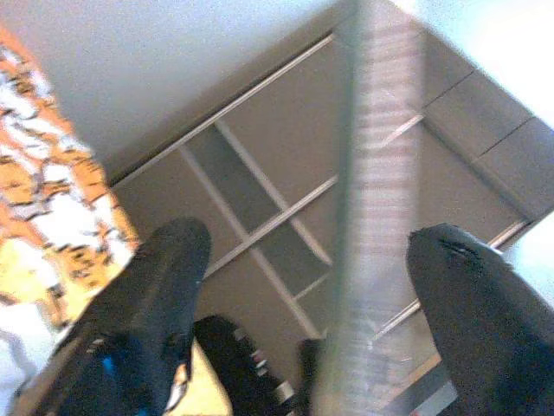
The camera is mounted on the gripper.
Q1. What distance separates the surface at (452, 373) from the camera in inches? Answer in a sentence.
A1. From where the picture was taken, the surface at (452, 373) is about 3.0 inches away.

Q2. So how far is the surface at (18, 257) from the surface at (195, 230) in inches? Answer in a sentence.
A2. A string stretched from the surface at (18, 257) to the surface at (195, 230) would measure 15.8 inches.

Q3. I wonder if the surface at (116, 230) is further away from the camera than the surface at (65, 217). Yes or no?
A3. Yes.

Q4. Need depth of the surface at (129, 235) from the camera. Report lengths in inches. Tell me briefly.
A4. The depth at the surface at (129, 235) is 34.2 inches.

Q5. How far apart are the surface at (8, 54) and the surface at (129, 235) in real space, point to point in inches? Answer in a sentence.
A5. distance from the surface at (8, 54) to the surface at (129, 235) is roughly 22.7 inches

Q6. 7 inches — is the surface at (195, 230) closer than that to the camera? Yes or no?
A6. Yes.

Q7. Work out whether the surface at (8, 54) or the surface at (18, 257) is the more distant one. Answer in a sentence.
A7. As for the surface at (8, 54) and the surface at (18, 257), the farther away is the surface at (8, 54).

